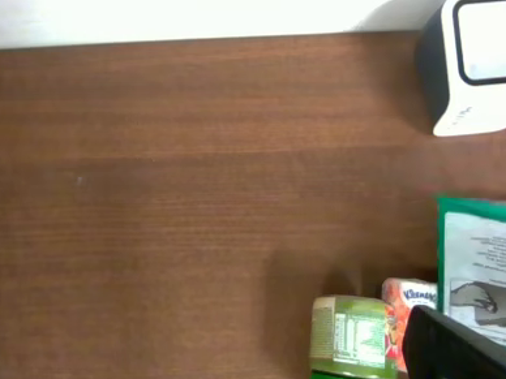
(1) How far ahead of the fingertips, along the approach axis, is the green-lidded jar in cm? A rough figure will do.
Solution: Around 15 cm.
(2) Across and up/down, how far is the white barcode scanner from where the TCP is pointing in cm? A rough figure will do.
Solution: Right: 26 cm and up: 0 cm.
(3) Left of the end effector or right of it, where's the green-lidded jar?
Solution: Right.
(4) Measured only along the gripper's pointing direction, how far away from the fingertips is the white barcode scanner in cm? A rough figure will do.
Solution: Around 34 cm.
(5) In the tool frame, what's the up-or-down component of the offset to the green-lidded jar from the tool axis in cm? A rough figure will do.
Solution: Down: 19 cm.
